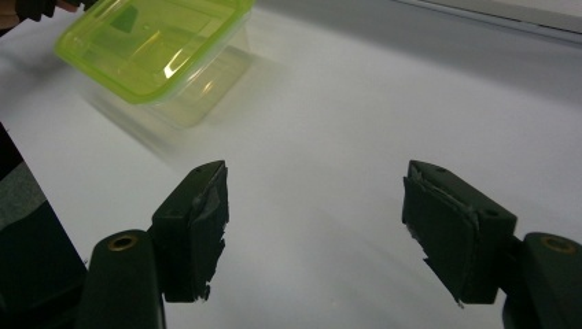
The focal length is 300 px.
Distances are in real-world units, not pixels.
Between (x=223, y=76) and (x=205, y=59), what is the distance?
51 mm

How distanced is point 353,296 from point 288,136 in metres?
0.106

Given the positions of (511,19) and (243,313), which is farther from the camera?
(511,19)

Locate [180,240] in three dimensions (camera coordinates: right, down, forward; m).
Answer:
(-0.024, 0.017, 0.065)

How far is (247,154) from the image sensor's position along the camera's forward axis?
0.670 feet

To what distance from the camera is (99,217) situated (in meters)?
0.212

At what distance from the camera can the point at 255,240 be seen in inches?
6.85

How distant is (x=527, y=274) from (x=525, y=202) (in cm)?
10.7

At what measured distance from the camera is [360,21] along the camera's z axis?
0.235 metres

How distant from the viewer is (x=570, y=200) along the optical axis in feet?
0.465

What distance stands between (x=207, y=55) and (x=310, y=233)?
0.132 meters

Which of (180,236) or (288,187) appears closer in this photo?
(180,236)

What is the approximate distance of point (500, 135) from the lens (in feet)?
0.542

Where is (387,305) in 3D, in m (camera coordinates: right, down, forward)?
(0.046, 0.067, 0.142)

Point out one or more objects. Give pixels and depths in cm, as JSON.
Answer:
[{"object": "container", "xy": [151, 41], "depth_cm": 22.9}]

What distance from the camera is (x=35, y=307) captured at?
0.669 feet

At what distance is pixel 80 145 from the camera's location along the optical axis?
0.252 meters

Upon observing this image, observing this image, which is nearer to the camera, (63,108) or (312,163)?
(312,163)
